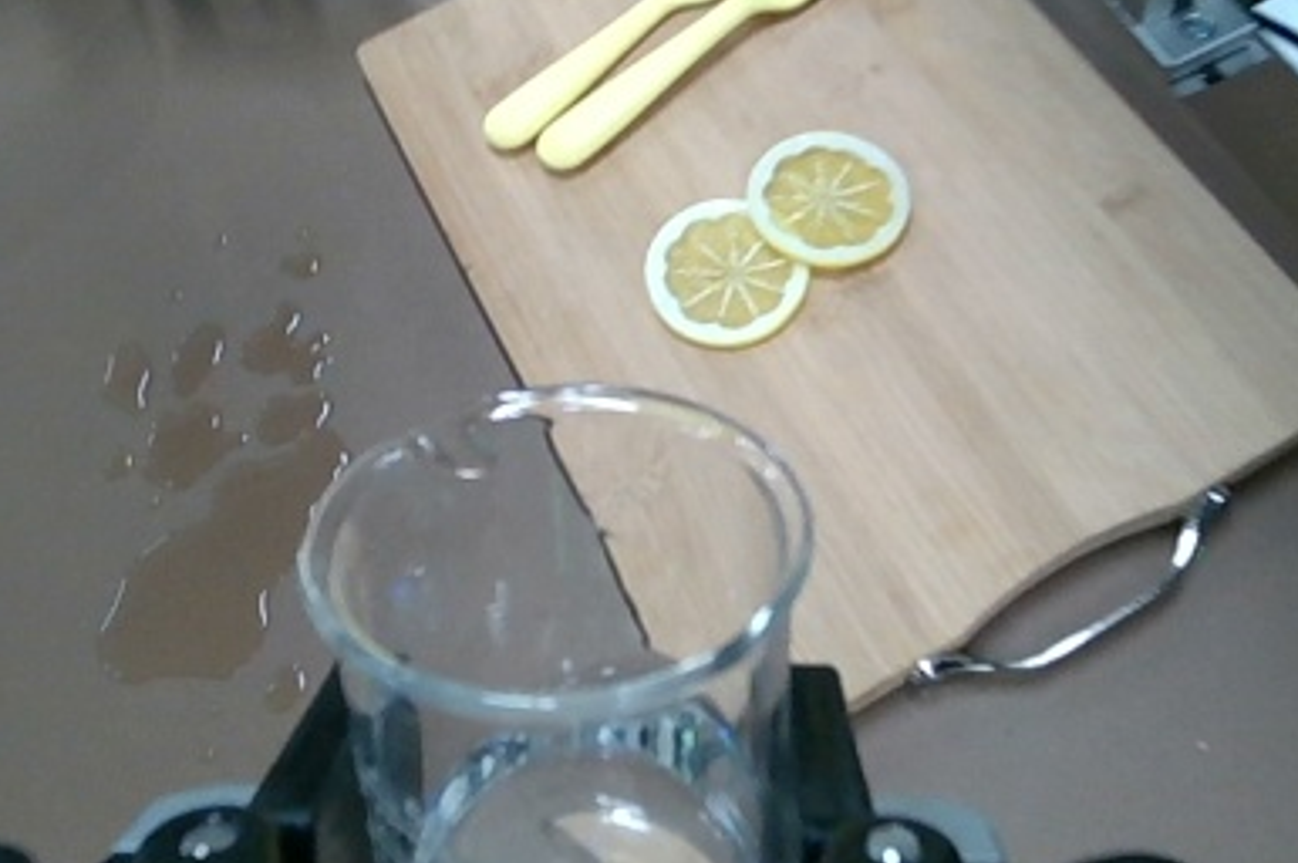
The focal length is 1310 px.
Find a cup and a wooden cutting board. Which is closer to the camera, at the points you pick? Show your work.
Cup: pixel (554, 574), depth ≈ 18.0 cm
Wooden cutting board: pixel (1080, 352), depth ≈ 42.7 cm
Depths: 18.0 < 42.7
Answer: cup
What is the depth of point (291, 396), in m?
0.485
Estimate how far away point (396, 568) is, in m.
0.155
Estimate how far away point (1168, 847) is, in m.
0.367
